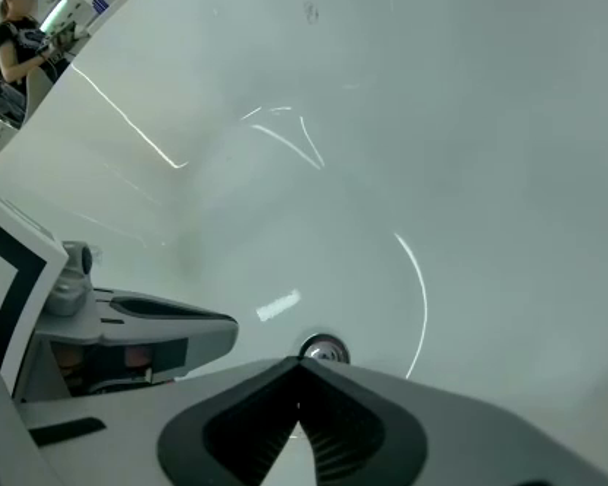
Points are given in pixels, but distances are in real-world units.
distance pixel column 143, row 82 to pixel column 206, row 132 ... 259 millimetres
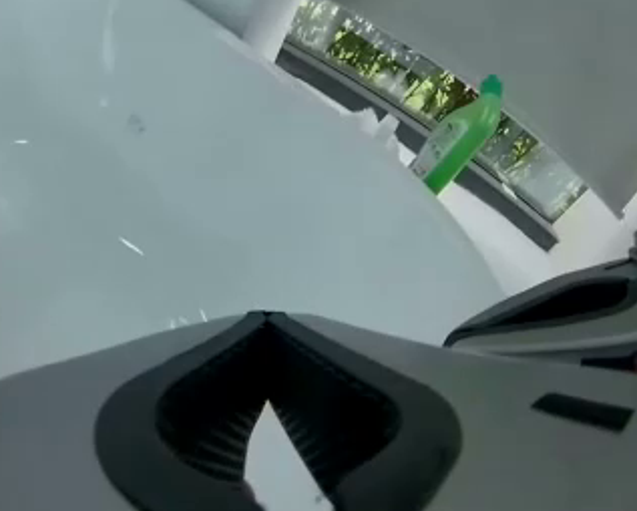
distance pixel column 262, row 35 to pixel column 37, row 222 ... 530 millimetres
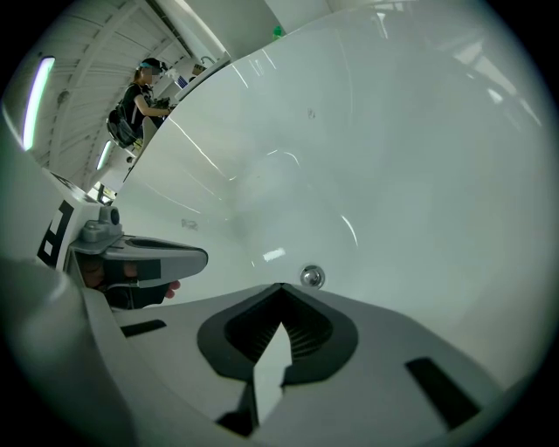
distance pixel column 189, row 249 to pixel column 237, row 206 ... 522 millimetres
